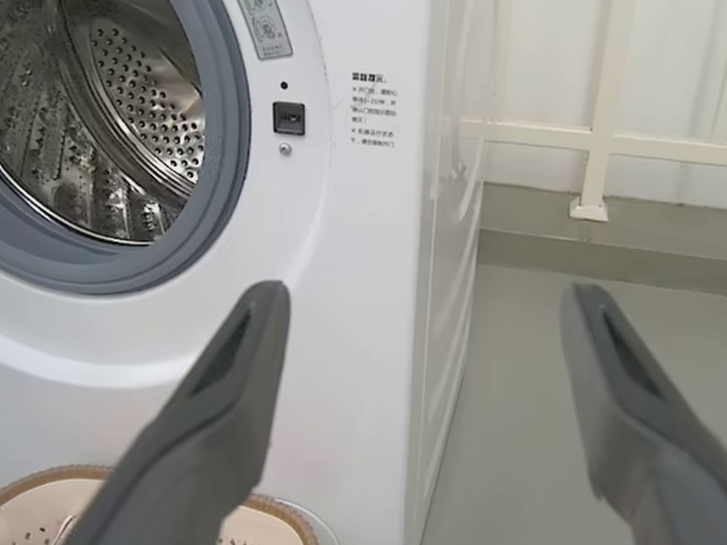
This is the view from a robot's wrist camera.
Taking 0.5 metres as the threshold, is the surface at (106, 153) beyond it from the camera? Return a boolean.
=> true
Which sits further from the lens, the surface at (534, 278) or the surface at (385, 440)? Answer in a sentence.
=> Of the two, the surface at (385, 440) and the surface at (534, 278), the farther is the surface at (534, 278).
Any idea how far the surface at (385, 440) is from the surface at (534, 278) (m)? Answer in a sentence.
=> The distance from the surface at (385, 440) to the surface at (534, 278) is 0.82 metres.
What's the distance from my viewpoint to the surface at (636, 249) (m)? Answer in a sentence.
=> From the lens, the surface at (636, 249) is about 1.27 metres away.
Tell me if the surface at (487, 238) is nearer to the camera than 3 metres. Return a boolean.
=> true
